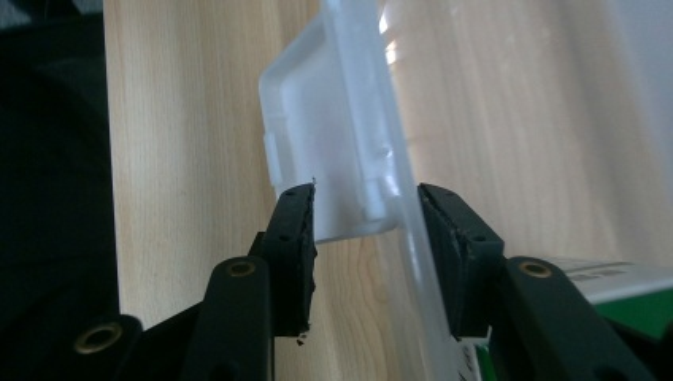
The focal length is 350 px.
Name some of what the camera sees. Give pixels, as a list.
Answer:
- green band [643, 311]
- white latch [334, 143]

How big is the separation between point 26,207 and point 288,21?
7.73 inches

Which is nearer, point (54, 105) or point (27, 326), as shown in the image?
point (27, 326)

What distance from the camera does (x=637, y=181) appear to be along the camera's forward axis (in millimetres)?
183

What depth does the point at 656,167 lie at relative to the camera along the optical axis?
0.185 meters

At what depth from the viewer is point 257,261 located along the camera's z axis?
0.232ft

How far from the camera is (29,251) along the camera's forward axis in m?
0.206

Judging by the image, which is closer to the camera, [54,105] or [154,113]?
[154,113]

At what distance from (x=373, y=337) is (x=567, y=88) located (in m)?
0.171

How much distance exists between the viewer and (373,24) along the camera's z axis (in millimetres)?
75

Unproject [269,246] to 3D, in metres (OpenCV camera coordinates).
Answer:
(-0.014, 0.012, 0.073)

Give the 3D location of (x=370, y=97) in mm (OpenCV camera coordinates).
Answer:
(7, -20, 74)

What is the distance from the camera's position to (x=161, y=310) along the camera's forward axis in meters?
0.170

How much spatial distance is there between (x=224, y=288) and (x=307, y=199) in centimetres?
3.5

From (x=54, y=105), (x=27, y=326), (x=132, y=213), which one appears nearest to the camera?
(x=132, y=213)

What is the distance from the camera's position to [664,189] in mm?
183

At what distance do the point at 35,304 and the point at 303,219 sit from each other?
0.218 metres

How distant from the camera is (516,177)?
0.183 m
